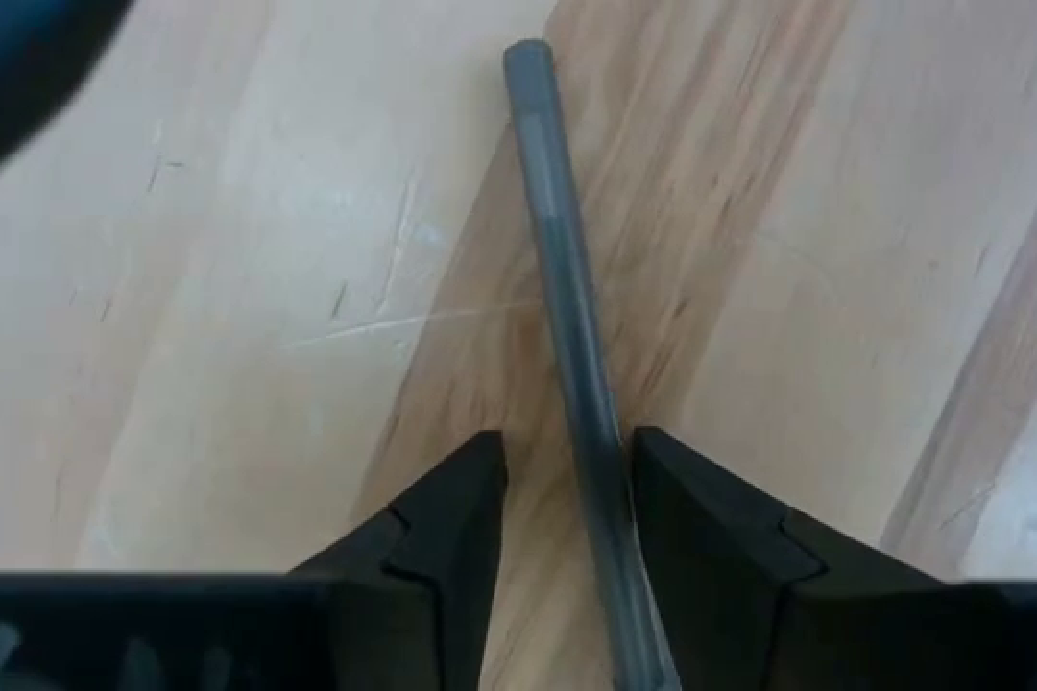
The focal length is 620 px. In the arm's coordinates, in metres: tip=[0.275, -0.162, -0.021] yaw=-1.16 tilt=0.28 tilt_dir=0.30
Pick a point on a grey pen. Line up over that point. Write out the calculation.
Grey pen: at (588, 402)
Spot straight below the gripper: (573, 460)
Error right in the picture ≈ 0.001 m
Error up in the picture ≈ 0.013 m
Picture right, in the arm's axes = (cos(yaw), sin(yaw)) = (cos(-1.16), sin(-1.16)) = (0.399, -0.917)
Picture up, in the arm's axes = (-sin(yaw), cos(yaw)) = (0.917, 0.399)
Move = error right × picture right + error up × picture up = 0.001 × (0.399, -0.917) + 0.013 × (0.917, 0.399) = (0.012, 0.004) m
Goal = tip + move = (0.275, -0.162) + (0.012, 0.004) = (0.287, -0.158) m
Length of the move = √(0.012² + 0.004²) = 0.013 m
Already lined up (within 0.02 m)? 0.013 < 0.02, so yes
